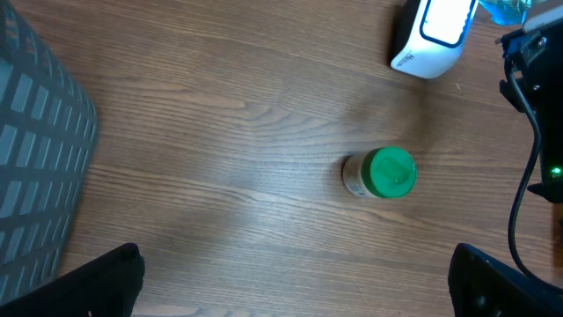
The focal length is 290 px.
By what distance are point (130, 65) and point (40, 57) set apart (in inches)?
7.40

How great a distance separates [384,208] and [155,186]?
334mm

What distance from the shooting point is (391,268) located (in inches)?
17.07

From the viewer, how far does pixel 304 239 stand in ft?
1.344

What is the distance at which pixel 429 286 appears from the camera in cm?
44.4

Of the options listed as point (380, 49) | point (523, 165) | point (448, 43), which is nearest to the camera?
point (448, 43)

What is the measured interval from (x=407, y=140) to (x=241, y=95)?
0.896ft

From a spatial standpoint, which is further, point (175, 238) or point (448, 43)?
point (448, 43)

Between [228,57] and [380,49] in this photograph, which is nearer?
[228,57]

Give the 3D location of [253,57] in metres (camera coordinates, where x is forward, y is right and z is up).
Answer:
(0.421, -0.044, 0.150)

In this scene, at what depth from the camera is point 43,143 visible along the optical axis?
0.741 feet

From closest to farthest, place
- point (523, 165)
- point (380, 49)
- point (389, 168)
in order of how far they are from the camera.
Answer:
point (389, 168) < point (380, 49) < point (523, 165)

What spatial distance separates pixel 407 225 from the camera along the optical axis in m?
0.446

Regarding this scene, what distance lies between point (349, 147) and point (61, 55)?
0.414 m

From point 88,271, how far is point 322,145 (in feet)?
1.238

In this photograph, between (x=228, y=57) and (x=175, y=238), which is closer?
(x=175, y=238)

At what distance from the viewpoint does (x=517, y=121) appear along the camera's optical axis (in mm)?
514

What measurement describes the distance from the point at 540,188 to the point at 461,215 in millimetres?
215

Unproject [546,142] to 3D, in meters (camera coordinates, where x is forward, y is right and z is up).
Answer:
(0.270, 0.251, 0.017)

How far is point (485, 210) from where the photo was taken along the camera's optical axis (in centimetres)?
47.9

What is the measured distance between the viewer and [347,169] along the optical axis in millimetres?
408

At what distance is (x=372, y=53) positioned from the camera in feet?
1.523

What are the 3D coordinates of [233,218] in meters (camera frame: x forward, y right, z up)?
(0.392, -0.068, -0.081)
